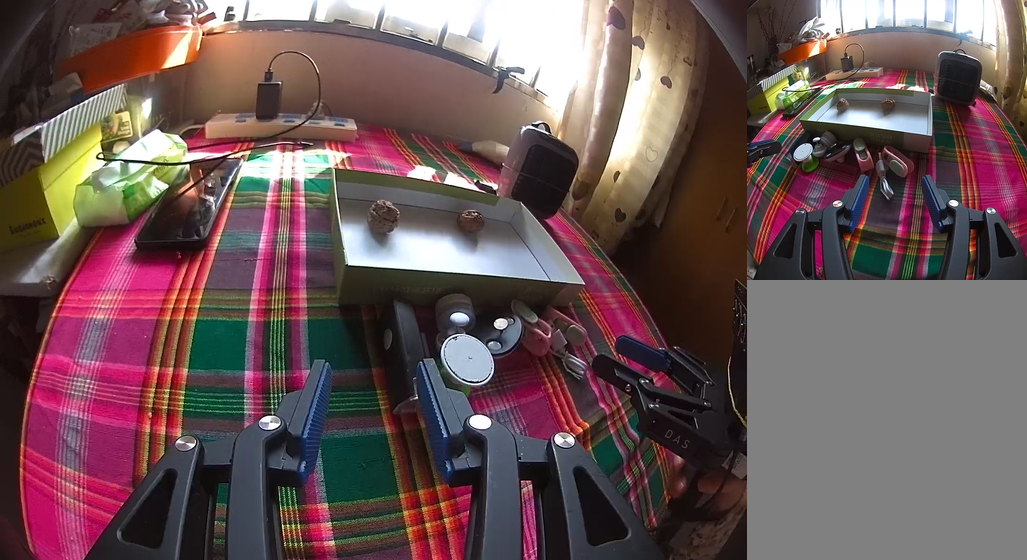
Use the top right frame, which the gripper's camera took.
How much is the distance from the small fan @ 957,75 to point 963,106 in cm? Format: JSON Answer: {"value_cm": 8.8}
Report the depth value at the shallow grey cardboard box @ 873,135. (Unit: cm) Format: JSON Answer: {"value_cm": 19.4}
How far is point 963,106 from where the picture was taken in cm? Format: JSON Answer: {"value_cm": 29.9}
